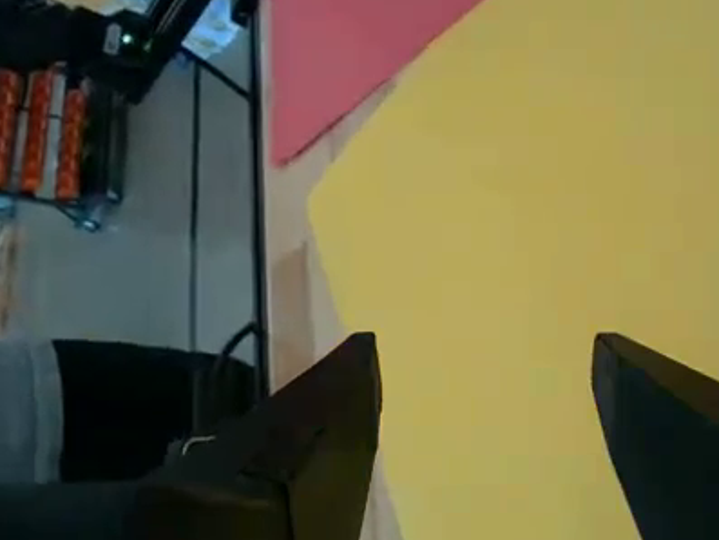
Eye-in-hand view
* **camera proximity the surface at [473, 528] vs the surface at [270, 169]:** the surface at [473, 528]
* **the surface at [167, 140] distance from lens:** 305 centimeters
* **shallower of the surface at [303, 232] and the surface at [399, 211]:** the surface at [399, 211]
